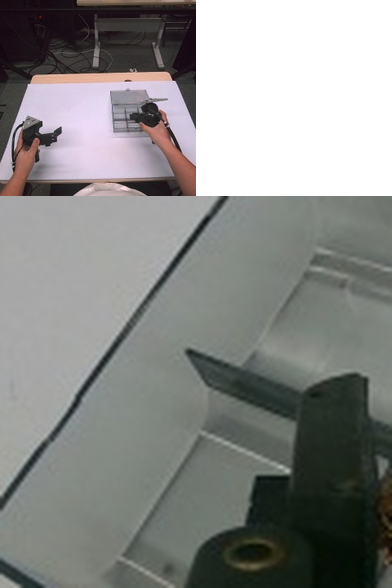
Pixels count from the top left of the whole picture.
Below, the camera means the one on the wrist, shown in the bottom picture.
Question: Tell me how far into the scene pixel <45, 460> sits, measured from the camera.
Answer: 156 mm

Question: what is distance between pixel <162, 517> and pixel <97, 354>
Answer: 61 mm

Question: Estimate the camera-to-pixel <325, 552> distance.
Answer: 74 mm

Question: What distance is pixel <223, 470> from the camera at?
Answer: 188 mm

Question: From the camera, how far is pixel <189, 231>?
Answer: 240 mm

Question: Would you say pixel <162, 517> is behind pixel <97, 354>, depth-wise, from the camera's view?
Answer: nope

